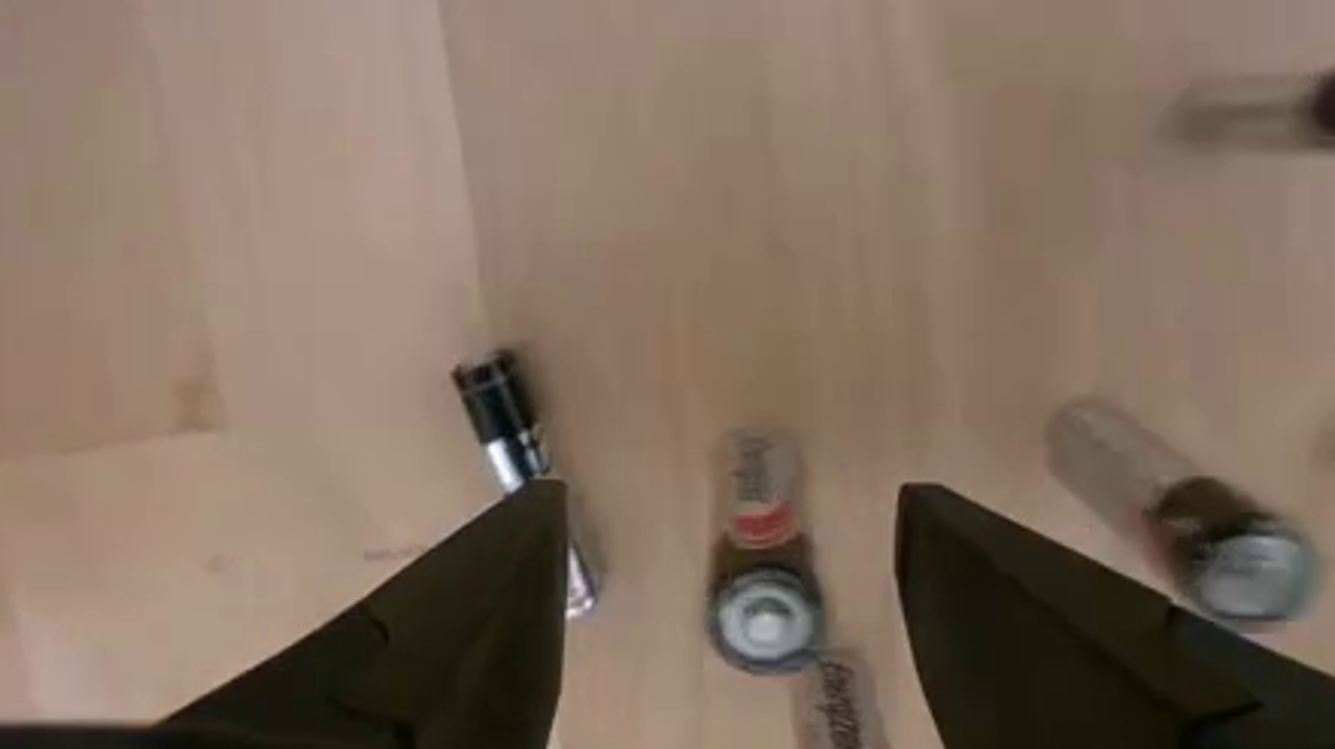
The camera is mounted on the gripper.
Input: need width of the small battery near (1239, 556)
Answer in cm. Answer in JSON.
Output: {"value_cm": 1.1}
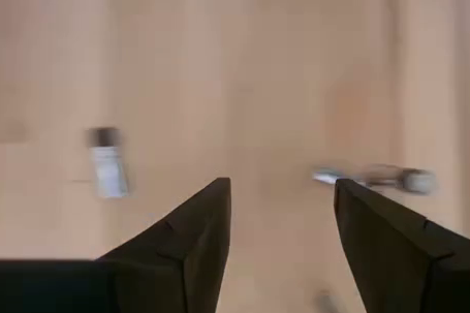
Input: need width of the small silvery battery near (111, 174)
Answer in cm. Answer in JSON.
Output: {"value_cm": 1.5}
